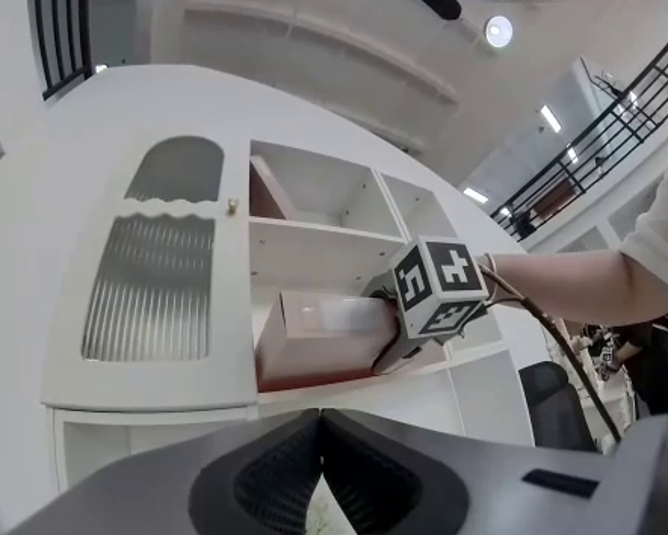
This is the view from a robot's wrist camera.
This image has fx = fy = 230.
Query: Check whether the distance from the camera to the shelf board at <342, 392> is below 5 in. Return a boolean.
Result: false
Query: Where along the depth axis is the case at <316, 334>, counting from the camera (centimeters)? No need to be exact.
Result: 22 cm
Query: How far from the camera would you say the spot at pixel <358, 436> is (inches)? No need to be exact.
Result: 3 in
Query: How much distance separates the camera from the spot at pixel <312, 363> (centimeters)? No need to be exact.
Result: 26 cm
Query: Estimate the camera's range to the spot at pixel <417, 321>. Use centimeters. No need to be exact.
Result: 20 cm
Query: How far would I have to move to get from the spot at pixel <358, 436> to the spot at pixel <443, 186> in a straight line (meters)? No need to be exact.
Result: 1.91 m
